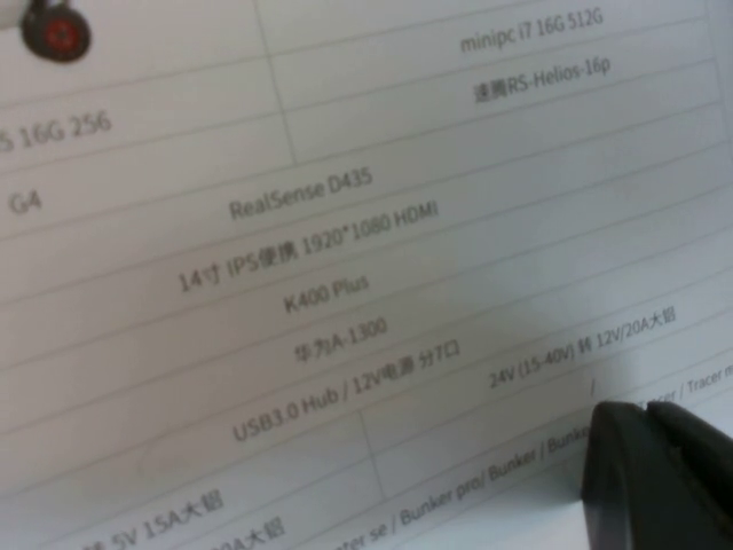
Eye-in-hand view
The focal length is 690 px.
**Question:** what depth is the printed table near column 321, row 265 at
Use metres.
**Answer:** It's about 0.108 m away.

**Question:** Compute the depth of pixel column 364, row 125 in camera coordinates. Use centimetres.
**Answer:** Close to 10.9 cm.

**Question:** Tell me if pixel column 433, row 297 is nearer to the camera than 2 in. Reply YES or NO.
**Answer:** NO

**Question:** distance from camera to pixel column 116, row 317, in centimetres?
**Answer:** Approximately 9.7 cm.

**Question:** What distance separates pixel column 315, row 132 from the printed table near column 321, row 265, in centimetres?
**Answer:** approx 2.0 cm

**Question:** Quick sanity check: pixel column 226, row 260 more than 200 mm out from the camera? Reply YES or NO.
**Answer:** NO

